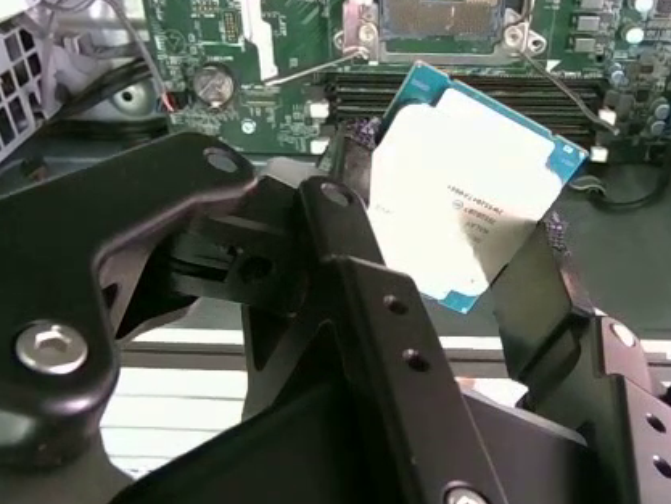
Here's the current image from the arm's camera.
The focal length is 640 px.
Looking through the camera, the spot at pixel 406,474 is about 2.6 in away.
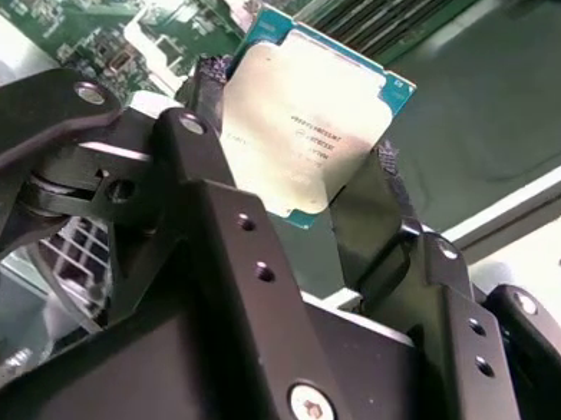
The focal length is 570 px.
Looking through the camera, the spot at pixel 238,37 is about 12.2 in away.
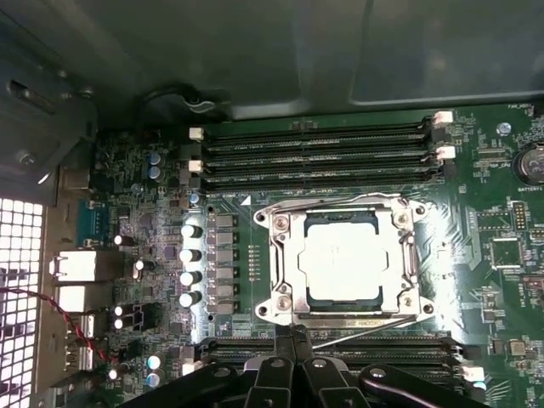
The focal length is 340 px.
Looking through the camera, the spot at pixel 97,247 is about 8.4 in away.
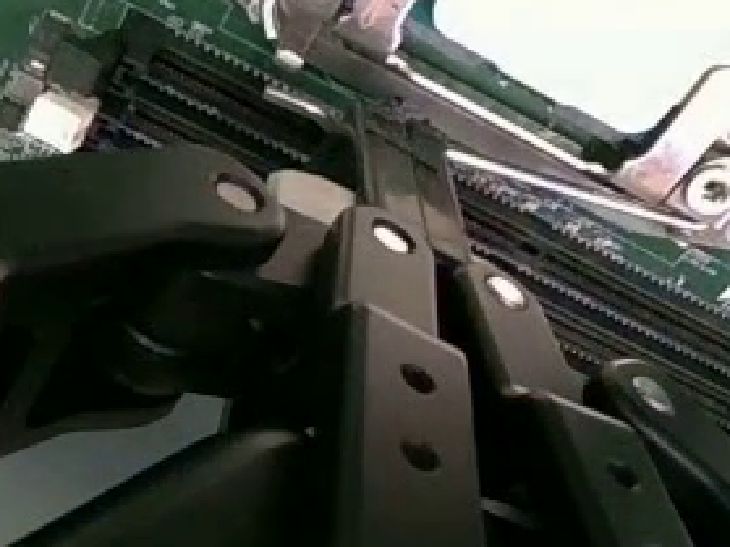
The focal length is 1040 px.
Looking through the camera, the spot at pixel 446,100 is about 6.1 in away.
